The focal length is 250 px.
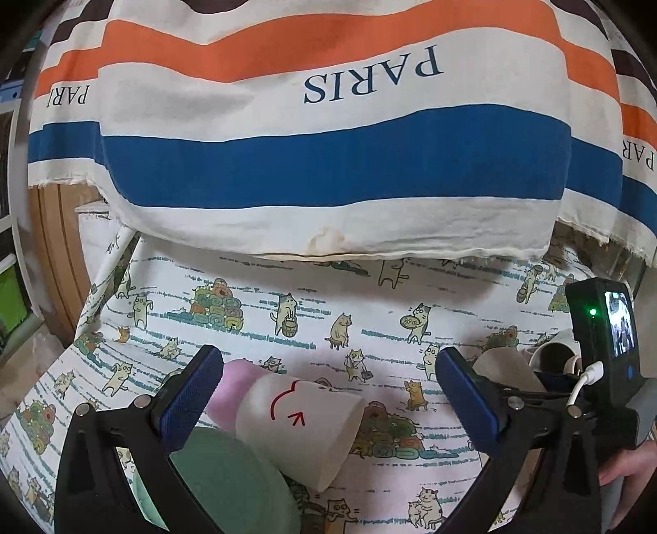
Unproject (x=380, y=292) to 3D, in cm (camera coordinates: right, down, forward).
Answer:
(6.0, 2.0, 27.9)

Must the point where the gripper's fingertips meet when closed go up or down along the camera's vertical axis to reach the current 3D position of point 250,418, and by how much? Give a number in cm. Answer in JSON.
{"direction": "down", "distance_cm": 5.9}

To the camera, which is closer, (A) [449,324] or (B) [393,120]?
(B) [393,120]

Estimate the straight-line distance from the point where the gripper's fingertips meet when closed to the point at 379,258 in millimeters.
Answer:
75

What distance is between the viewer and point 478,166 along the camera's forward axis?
12.9 cm

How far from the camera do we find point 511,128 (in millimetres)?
112

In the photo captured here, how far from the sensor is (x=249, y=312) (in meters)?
0.292

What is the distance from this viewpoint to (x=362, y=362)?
11.08 inches

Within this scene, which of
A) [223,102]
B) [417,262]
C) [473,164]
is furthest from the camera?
[417,262]

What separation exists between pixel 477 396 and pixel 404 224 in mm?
116

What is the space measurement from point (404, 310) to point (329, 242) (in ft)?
0.493

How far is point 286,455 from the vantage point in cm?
12.2

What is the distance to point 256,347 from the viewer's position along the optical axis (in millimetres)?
286

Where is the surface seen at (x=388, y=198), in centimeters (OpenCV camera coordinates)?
(4.0, -5.0, 15.8)

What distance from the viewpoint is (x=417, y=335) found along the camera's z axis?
291 mm

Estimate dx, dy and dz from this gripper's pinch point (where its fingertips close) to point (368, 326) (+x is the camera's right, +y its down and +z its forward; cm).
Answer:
(4.9, 2.7, 16.1)

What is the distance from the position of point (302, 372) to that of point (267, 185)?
0.629 feet

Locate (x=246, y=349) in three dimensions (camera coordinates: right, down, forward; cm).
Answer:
(-9.6, 8.9, 28.3)

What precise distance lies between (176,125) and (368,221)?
0.629ft

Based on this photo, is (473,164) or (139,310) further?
(139,310)

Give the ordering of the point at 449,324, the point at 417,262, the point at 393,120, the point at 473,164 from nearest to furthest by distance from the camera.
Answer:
1. the point at 473,164
2. the point at 393,120
3. the point at 417,262
4. the point at 449,324

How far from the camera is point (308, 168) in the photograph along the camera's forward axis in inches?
7.28

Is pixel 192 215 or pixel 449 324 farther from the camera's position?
pixel 449 324

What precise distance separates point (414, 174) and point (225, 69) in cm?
21.4

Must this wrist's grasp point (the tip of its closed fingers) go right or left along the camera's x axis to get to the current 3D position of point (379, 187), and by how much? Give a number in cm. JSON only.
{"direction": "right", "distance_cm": 3.6}

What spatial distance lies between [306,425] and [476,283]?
0.803 ft

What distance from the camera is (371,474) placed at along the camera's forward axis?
0.158 meters
